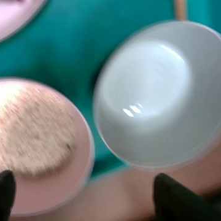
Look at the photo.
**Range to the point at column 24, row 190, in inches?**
7.0 in

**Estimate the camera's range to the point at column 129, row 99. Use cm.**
20.2 cm

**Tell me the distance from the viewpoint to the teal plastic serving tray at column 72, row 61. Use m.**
0.179 m

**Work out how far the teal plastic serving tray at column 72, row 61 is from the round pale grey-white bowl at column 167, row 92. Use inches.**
4.0 in

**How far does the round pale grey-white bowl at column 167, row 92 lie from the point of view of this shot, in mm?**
210 mm

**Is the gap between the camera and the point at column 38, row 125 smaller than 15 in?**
yep

